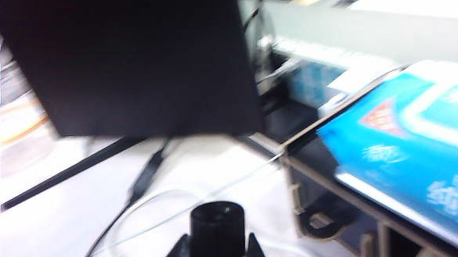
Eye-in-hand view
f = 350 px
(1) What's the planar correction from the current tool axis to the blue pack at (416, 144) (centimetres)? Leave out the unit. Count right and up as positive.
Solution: (11.0, -6.2)
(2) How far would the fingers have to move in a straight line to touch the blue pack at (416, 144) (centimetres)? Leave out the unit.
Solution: 17.5
